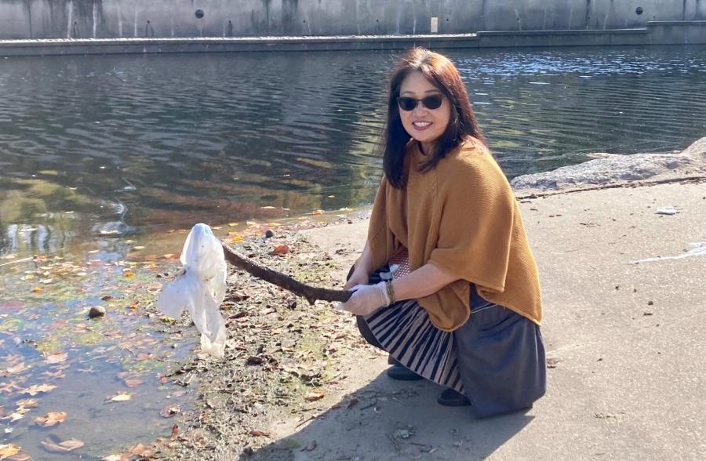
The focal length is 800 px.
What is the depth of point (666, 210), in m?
6.590
